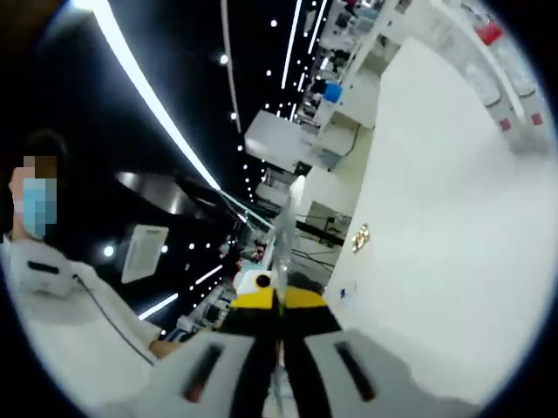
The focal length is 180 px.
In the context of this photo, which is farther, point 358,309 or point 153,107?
point 153,107

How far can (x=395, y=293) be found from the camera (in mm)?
215

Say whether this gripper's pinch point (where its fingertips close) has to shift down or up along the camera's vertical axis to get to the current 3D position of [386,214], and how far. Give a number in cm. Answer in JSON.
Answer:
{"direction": "up", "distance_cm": 3.9}

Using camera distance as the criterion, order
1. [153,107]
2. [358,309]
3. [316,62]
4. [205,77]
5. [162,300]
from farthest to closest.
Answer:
1. [316,62]
2. [162,300]
3. [205,77]
4. [153,107]
5. [358,309]

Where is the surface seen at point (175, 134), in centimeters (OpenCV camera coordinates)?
(-137.7, -95.8, 198.9)

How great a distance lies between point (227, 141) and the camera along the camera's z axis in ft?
13.501

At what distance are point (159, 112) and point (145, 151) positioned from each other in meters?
0.723

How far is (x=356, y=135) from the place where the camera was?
336.9 centimetres

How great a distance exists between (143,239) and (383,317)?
2.769 metres

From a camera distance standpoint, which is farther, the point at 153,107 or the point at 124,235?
the point at 124,235

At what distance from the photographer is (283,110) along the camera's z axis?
5.003m

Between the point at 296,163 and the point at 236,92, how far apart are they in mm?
2286

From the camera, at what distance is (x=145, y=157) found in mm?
1968

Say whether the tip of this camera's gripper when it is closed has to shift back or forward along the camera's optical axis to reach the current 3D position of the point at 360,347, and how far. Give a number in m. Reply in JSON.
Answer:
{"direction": "back", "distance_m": 0.083}

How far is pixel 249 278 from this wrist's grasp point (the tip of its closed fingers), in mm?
154

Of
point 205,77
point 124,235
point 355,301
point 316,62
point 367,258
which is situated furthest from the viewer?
point 316,62

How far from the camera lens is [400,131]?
0.380 metres

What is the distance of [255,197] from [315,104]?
3301mm

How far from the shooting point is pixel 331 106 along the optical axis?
267.3cm

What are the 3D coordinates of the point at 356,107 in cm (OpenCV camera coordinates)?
(113.2, -148.5, 226.3)

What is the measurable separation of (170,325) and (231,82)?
21.559ft

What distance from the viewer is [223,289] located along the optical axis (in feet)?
17.130

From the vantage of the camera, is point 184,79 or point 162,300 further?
point 162,300

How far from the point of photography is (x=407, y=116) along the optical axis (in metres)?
0.353

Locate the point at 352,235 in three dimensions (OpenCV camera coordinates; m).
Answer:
(0.197, 0.078, 0.465)

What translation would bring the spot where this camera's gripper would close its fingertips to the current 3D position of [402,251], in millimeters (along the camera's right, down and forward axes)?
(191, 18, 120)

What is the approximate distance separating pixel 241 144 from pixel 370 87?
3.736m
